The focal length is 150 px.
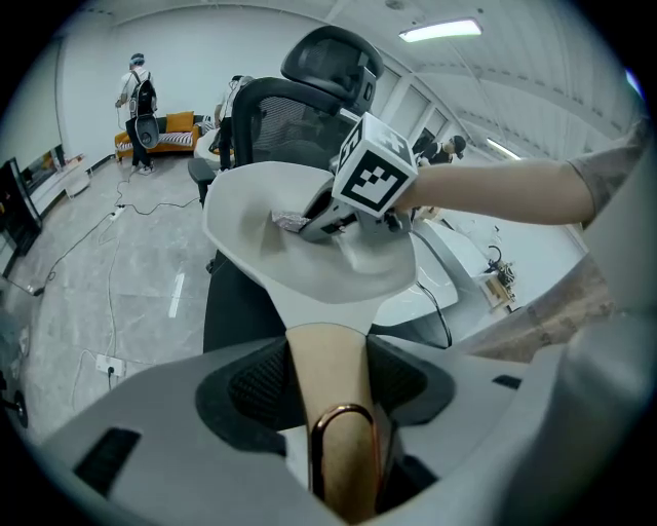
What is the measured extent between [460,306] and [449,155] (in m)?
2.117

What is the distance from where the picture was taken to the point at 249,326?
0.165 meters

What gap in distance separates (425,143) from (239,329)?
17.063 feet

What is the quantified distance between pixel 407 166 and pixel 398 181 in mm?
16

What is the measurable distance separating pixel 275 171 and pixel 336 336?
0.293 m

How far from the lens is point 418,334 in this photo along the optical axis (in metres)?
0.236

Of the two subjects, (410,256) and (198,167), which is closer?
(410,256)

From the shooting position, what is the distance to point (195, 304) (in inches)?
30.84

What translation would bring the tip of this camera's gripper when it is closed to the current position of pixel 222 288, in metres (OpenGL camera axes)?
(-0.146, 0.018, -0.070)

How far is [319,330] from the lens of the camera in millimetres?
90

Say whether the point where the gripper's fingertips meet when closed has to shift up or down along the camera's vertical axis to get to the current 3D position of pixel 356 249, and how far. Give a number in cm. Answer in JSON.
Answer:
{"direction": "up", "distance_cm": 7.6}

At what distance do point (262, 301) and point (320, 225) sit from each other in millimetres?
134

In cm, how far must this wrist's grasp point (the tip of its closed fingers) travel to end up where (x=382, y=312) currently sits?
16.0

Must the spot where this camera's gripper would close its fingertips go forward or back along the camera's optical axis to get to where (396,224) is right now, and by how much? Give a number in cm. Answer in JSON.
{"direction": "forward", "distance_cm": 8.3}

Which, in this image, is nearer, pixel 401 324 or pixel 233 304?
pixel 233 304

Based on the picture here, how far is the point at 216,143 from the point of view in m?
1.720

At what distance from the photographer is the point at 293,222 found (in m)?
0.251

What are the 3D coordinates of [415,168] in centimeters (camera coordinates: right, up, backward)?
(8.3, 8.8, -12.3)

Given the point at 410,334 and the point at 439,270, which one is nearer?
the point at 410,334

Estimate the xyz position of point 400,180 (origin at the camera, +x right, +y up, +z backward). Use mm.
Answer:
(70, 78, -130)

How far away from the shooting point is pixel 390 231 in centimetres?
19.9

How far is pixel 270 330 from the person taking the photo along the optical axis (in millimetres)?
171

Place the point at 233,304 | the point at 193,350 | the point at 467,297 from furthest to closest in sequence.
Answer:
the point at 193,350 > the point at 467,297 > the point at 233,304

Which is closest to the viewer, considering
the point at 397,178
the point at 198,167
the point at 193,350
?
the point at 397,178

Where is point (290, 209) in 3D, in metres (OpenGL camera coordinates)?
(-0.073, 0.103, -0.290)

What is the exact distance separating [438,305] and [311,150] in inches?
21.90

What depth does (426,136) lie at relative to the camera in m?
2.959
